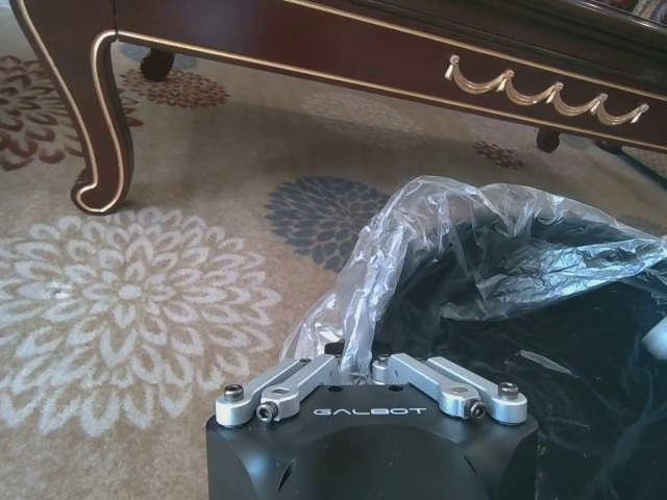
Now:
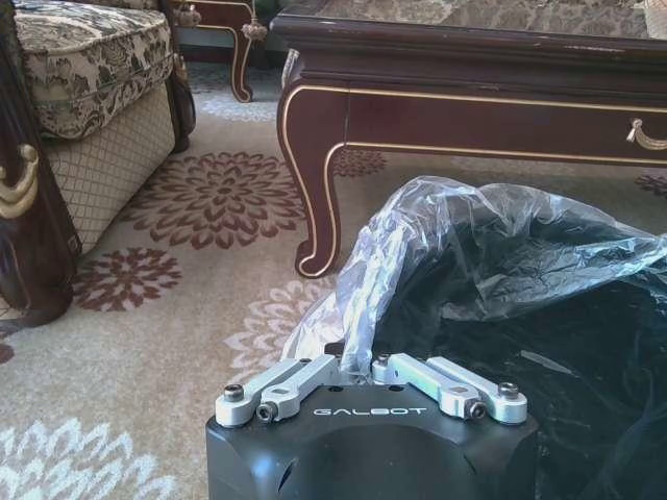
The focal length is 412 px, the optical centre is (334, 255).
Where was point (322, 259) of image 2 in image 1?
[108, 191]
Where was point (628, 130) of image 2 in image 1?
[446, 67]
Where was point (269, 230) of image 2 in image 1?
[52, 155]
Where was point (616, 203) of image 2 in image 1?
[453, 163]
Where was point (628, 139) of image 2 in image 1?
[446, 76]
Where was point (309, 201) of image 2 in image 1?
[78, 113]
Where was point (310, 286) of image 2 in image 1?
[91, 224]
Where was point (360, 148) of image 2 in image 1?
[139, 42]
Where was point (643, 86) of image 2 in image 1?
[460, 17]
